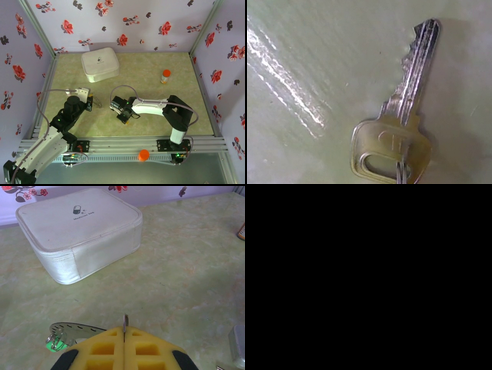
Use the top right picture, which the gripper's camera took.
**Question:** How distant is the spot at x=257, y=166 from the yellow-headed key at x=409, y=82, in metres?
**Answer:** 0.057 metres

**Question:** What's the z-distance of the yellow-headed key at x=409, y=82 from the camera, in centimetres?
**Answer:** 9.4 centimetres

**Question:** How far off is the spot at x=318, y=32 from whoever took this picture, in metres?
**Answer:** 0.093 metres

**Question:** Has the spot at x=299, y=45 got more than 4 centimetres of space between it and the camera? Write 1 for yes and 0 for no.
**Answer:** 1

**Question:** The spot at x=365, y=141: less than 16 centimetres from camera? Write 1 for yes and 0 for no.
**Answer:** 1

